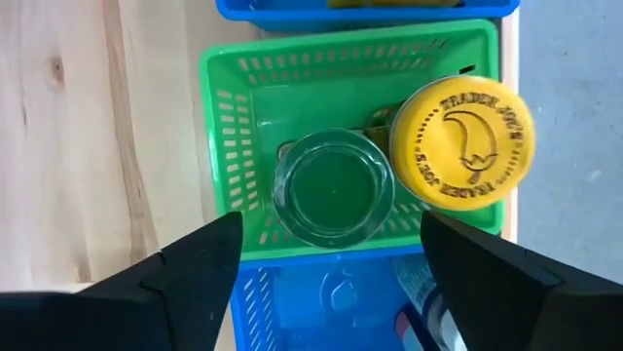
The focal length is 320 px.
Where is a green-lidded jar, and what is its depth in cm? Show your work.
Pixel: (332, 187)
Edge pixels: (274, 189), (394, 189)
Size in pixels = 394 - 274 = 120 px
True size ≈ 4.4 cm
Depth = focal length · true size / size in pixels = 320 · 4.4 / 120 = 11.7 cm
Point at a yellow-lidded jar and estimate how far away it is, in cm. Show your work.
Pixel: (463, 143)
Edge pixels: (388, 143), (534, 143)
Size in pixels = 534 - 388 = 146 px
True size ≈ 5.1 cm
Depth = focal length · true size / size in pixels = 320 · 5.1 / 146 = 11.2 cm
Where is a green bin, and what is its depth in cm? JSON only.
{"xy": [226, 116], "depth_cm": 17.7}
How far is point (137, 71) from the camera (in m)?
0.218
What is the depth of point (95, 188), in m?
0.226
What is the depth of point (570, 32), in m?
1.001
